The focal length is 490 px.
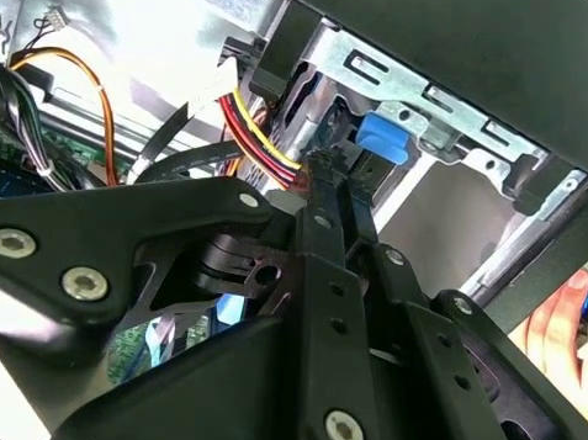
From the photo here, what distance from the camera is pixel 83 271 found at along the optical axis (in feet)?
0.237

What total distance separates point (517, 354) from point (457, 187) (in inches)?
5.62

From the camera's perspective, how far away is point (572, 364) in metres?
0.388

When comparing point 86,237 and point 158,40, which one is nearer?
point 86,237

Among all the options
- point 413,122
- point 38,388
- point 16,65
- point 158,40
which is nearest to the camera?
point 38,388

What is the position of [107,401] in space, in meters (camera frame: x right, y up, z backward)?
(-0.024, -0.023, -0.062)

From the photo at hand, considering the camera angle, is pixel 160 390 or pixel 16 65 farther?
pixel 16 65

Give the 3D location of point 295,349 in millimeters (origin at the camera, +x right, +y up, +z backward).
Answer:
(0, -20, -77)

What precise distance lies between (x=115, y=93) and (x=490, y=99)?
0.235 meters

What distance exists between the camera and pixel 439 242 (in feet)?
0.780

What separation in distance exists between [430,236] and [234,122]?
0.424ft

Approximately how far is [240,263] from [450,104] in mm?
75

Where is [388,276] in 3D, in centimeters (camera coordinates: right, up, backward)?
(2.3, -1.4, -11.7)

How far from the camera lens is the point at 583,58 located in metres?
0.129

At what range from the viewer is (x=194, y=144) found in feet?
1.050

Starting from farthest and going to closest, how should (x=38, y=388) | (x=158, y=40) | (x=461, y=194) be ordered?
(x=158, y=40), (x=461, y=194), (x=38, y=388)

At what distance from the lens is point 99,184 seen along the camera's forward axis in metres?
0.258

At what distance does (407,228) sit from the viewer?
27.1cm

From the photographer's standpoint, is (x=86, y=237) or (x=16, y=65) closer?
(x=86, y=237)

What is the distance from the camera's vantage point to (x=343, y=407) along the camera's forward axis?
67 mm

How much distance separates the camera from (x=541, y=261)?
0.165 m

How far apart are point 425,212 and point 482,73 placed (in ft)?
0.446

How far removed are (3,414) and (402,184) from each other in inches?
5.28
